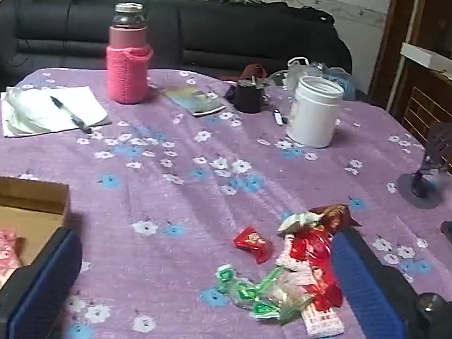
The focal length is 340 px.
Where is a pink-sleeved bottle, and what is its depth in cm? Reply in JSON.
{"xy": [129, 63], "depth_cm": 59.1}
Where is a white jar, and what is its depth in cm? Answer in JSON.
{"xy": [315, 110], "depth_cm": 54.4}
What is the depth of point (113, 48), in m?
0.589
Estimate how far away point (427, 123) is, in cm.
120.0
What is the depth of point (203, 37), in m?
1.534
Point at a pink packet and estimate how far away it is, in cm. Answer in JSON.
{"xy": [4, 252], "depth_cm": 25.5}
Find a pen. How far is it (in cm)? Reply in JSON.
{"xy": [75, 118], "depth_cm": 54.0}
